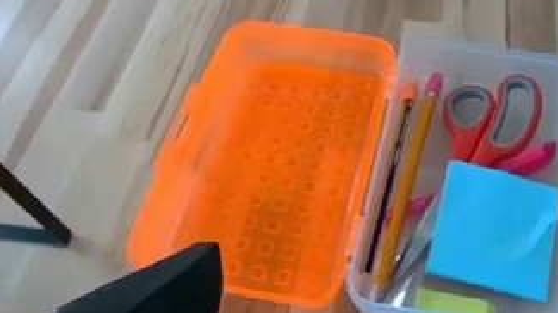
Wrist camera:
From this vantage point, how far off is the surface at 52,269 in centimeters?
40.0
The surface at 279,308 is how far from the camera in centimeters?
35.6
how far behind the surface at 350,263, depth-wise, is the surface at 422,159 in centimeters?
7.1
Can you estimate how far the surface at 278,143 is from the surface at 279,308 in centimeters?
12.8
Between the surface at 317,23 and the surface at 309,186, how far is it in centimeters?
17.1
